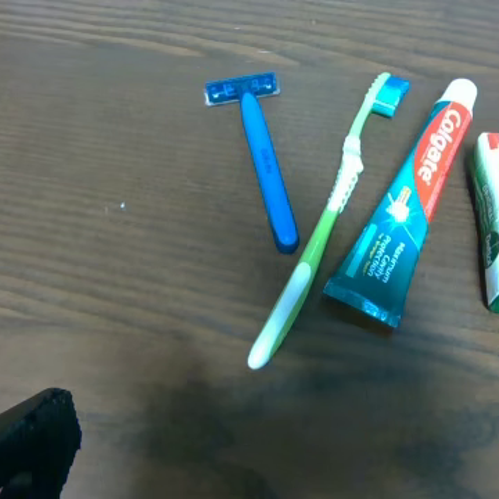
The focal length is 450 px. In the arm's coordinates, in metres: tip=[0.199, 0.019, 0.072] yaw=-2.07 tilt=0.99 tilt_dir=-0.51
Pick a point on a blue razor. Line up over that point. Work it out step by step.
Blue razor: pixel (265, 144)
Where the gripper would land: (272, 456)
Offset right in the picture ≈ -0.006 m
Offset up in the picture ≈ 0.143 m
Picture right, in the arm's axes = (cos(yaw), sin(yaw)) = (cos(-2.07), sin(-2.07)) = (-0.479, -0.878)
Picture up, in the arm's axes = (-sin(yaw), cos(yaw)) = (0.878, -0.479)
Move = offset right × picture right + offset up × picture up = -0.006 × (-0.479, -0.878) + 0.143 × (0.878, -0.479) = (0.128, -0.063) m
New position = tip + move = (0.199, 0.019) + (0.128, -0.063) = (0.327, -0.044) m
Distance to move = √(0.128² + (-0.063)²) = 0.143 m
Lined up before moving (within 0.02 m)? 0.143 ≥ 0.02, so no
